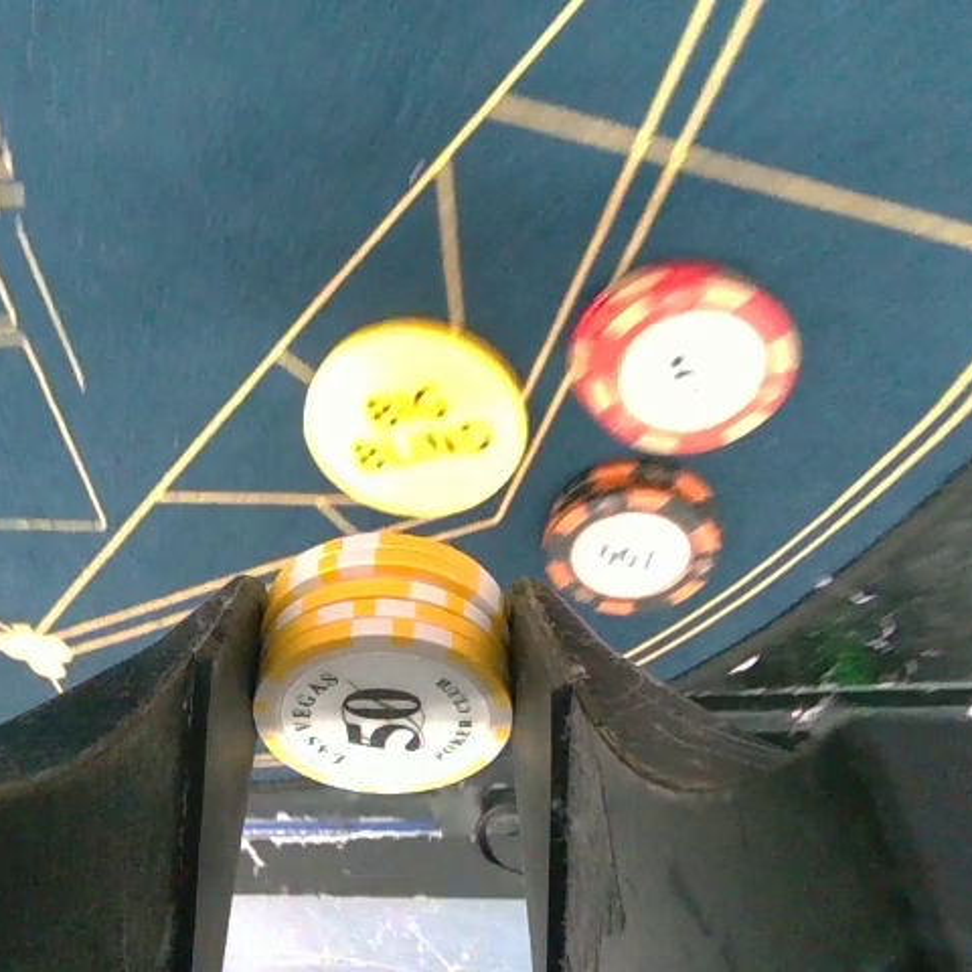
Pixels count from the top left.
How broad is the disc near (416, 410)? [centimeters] 5.0 cm
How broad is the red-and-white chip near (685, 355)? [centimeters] 4.1 cm
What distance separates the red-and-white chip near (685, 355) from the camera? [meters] 0.173 m
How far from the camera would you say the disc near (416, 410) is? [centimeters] 19.5 cm
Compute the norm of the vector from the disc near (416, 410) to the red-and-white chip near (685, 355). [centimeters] 5.9 cm
